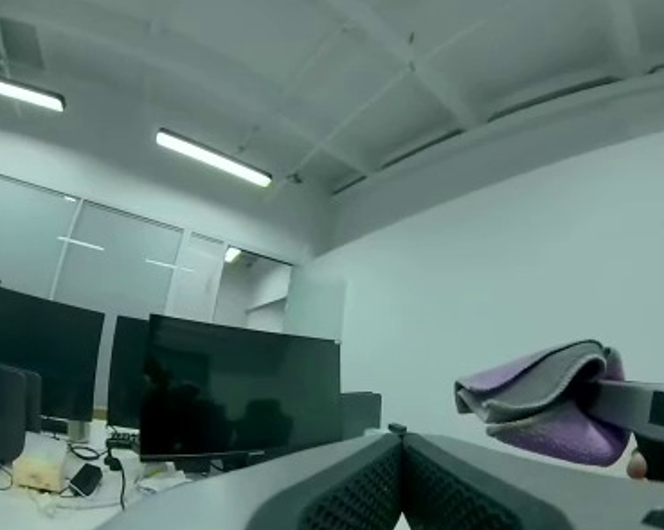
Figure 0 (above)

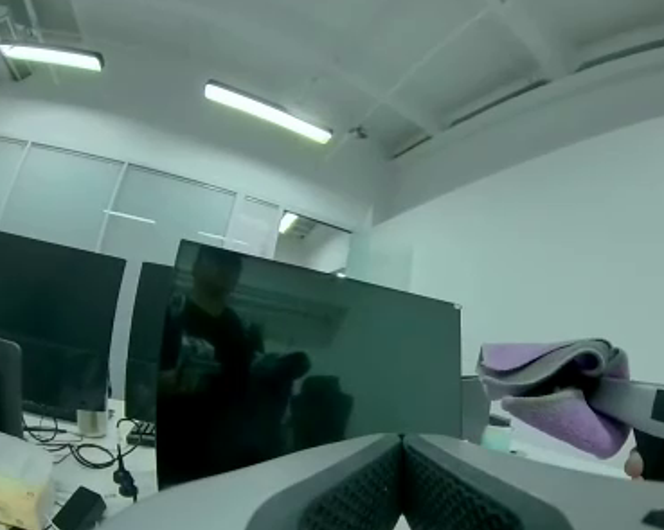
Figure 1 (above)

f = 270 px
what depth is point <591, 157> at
approximately 52.6 inches
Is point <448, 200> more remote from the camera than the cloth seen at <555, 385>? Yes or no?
yes
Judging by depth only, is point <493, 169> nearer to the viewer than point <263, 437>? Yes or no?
no
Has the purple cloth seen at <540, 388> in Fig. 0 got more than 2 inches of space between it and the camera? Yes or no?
yes
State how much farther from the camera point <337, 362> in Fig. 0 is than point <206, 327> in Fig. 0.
approximately 8.6 inches
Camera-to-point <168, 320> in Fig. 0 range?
approximately 28.3 inches
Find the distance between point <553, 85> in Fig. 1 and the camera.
approximately 67.7 inches
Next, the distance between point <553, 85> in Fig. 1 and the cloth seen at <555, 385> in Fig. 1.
approximately 114.7 inches
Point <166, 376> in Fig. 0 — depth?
approximately 26.1 inches
